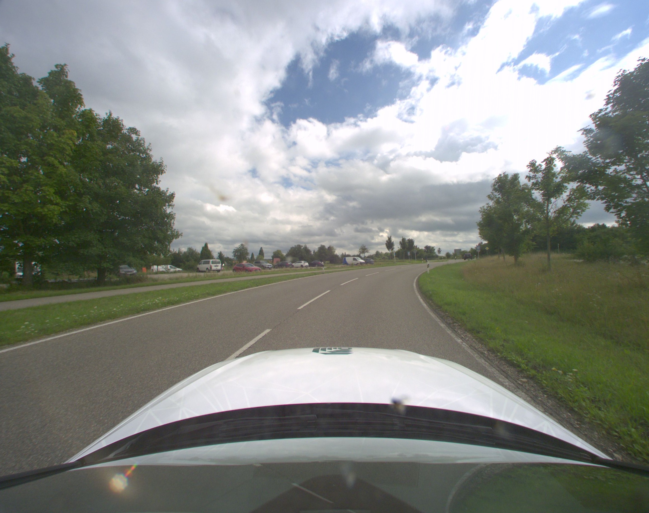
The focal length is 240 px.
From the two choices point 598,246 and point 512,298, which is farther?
point 598,246

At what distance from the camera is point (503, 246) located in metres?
20.0

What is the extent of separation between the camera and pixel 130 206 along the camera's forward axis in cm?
1472

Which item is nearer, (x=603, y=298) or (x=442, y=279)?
(x=603, y=298)

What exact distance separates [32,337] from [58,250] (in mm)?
11214

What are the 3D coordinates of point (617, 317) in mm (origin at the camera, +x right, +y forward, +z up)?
(6475, 5447, -1392)

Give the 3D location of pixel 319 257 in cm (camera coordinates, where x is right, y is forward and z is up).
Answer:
(-230, 6139, -62)

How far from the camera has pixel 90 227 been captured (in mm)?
13719

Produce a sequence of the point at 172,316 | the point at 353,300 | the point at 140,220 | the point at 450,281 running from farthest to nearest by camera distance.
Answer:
the point at 140,220, the point at 450,281, the point at 353,300, the point at 172,316

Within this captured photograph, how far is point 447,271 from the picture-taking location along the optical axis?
21.3 m

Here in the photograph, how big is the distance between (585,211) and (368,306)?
43.1ft

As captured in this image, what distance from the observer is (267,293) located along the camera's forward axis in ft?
32.5

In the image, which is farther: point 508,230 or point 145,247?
point 508,230

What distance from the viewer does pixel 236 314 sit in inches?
248

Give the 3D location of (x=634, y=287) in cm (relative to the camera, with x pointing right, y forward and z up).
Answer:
(883, 702, -94)

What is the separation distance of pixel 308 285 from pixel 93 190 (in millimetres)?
11266

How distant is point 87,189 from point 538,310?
1877 centimetres

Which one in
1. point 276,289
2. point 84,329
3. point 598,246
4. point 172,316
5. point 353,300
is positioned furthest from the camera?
point 598,246

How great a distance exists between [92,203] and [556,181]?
23700 millimetres

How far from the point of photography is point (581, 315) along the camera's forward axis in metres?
5.87

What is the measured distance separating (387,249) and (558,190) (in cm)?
6099

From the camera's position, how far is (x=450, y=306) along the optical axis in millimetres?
7013

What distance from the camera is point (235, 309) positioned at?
23.0 feet
